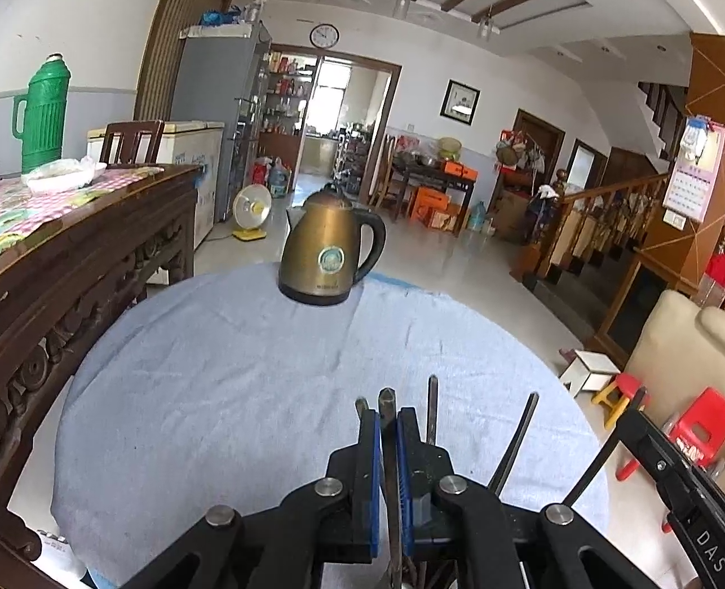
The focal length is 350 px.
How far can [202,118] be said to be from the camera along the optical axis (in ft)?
8.239

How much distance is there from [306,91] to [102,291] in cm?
435.3

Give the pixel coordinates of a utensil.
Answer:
[392, 500]

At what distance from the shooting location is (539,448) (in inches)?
17.63

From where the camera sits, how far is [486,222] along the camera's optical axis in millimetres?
4759

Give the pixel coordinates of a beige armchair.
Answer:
(704,360)

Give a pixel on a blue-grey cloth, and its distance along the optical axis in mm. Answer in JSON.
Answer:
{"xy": [247, 383], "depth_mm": 459}

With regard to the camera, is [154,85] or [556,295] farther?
[556,295]

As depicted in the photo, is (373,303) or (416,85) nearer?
(373,303)

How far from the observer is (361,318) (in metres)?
0.684

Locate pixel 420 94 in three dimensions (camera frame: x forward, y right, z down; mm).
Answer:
(4155, 741, -2779)

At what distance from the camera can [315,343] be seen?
57.9 centimetres

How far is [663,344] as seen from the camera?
1.400 m

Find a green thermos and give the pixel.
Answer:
[46, 111]

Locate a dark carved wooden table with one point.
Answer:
(44, 258)

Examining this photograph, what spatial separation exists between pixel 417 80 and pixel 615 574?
5076 millimetres

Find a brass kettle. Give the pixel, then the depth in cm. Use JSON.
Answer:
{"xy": [325, 250], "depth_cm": 65.1}

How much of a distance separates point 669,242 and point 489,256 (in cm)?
239.1

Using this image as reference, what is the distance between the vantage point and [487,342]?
714 millimetres

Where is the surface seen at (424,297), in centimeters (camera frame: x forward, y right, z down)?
(83.7, 15.0, 0.7)

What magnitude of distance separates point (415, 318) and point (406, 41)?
185.22 inches

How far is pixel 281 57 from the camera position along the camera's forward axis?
3.698 m

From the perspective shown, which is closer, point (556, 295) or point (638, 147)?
point (556, 295)
